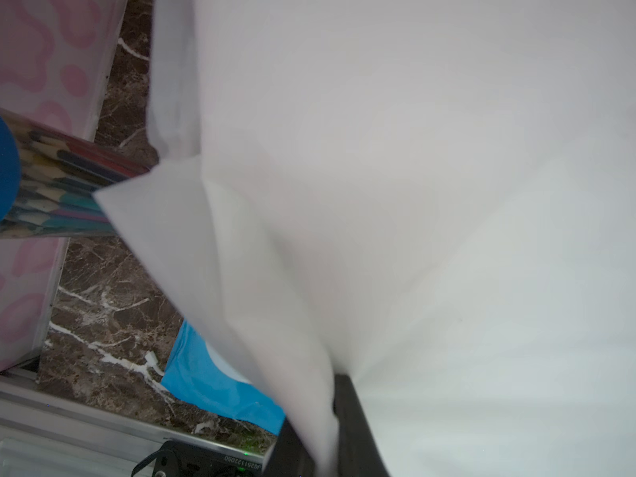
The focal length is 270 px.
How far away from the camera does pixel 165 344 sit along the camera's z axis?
1.100 feet

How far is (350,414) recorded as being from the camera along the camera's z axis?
0.240 ft

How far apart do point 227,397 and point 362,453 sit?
0.308m

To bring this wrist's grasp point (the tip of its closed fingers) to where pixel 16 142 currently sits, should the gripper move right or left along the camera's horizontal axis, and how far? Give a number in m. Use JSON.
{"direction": "left", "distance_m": 0.165}

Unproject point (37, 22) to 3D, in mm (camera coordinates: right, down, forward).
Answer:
(-300, -217, 293)

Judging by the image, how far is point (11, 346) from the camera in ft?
1.116

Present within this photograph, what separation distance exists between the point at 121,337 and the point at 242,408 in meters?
0.171

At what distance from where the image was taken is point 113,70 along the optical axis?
1.075ft

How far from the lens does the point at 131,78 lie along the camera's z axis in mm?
328

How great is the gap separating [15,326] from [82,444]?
0.522ft

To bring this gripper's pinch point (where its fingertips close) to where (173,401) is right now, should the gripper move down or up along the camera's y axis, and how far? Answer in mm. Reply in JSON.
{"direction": "down", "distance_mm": 139}

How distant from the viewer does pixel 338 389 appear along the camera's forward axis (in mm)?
84

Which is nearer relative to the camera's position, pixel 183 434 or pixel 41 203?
pixel 41 203

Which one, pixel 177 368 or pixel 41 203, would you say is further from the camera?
pixel 177 368

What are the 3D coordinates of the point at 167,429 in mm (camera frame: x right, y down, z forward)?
(-186, 223, 338)

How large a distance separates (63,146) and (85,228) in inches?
2.11

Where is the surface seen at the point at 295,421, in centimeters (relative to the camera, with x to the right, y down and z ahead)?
(-0.6, 4.6, 7.1)

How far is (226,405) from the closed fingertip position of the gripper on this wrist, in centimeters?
28.2

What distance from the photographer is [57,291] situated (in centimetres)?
33.4

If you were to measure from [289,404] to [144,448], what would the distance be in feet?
1.271

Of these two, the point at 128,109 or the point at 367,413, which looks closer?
the point at 367,413

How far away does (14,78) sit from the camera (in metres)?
0.287

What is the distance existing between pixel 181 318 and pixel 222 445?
0.158 m

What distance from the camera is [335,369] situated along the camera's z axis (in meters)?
0.142

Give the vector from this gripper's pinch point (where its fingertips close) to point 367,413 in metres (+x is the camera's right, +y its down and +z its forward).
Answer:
(0.029, 0.056, 0.077)
